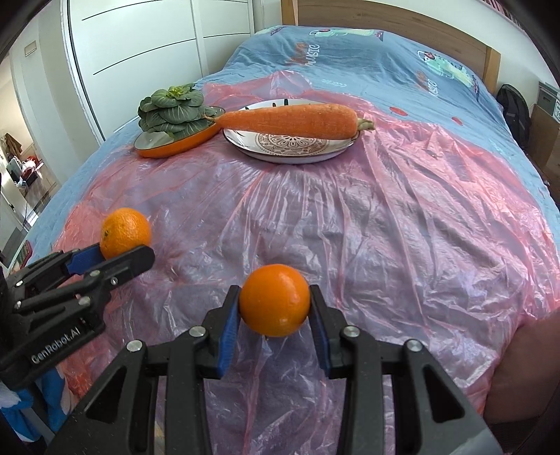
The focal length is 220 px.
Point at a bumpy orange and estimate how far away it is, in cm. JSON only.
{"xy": [275, 293], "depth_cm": 9.4}
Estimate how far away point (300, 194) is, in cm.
19.4
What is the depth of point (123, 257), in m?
0.110
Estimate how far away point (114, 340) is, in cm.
12.1
